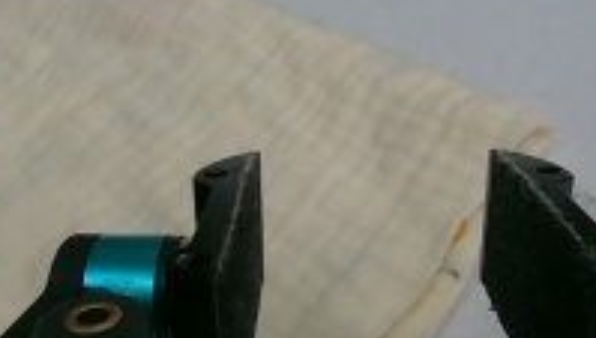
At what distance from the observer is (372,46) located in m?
0.232

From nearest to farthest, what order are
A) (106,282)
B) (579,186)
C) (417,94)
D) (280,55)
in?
(106,282)
(579,186)
(417,94)
(280,55)

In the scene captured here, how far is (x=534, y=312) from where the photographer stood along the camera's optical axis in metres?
0.082

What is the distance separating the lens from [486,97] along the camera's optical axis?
207 millimetres

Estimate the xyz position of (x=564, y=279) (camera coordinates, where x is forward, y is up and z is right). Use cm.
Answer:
(7.5, -1.3, 3.1)

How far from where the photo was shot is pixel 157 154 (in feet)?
0.693

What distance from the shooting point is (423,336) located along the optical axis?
0.510 ft

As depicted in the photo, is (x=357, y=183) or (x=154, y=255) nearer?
(x=154, y=255)

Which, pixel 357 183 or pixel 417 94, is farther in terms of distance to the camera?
pixel 417 94

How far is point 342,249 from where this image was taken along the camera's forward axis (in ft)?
0.578

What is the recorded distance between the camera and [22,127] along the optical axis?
0.230 m

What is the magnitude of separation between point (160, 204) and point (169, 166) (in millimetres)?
16

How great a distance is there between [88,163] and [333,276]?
0.094m

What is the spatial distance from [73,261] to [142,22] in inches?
7.84

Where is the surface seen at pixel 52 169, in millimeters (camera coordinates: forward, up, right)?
(214, 0, -80)

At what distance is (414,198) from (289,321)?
1.99 inches

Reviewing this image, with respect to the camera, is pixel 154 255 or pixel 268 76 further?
pixel 268 76

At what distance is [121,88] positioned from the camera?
0.237 m

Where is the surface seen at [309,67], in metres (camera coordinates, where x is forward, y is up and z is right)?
(0.229, 0.036, 0.004)

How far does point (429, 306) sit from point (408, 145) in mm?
55

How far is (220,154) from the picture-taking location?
0.680ft

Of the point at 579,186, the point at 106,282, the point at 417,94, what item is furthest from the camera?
the point at 417,94

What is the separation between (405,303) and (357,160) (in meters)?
0.051
